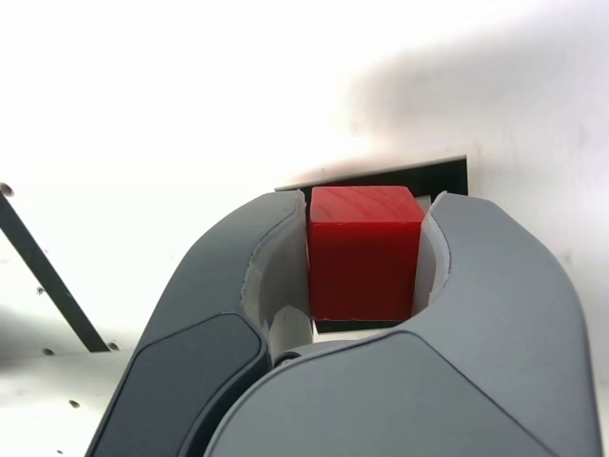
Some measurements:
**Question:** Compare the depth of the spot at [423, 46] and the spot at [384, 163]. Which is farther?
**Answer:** spot at [384, 163]

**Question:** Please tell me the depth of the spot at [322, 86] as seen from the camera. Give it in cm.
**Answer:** 17.2

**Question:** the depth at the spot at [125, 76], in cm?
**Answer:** 18.3

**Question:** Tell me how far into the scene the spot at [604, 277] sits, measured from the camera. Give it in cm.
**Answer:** 19.9

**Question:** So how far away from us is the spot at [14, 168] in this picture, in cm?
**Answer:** 21.9

